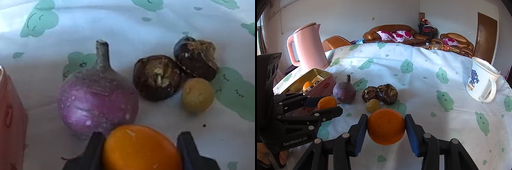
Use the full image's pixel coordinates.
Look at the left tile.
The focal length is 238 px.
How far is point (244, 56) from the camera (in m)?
0.23
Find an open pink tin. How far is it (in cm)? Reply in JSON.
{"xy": [4, 119], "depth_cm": 12.5}
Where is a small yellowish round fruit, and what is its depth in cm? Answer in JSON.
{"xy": [198, 95], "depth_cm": 16.7}
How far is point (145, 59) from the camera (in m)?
0.19
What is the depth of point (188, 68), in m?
0.18
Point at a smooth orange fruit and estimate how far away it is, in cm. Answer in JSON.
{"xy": [142, 164], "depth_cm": 9.1}
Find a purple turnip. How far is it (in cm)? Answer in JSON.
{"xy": [98, 108], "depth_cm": 13.1}
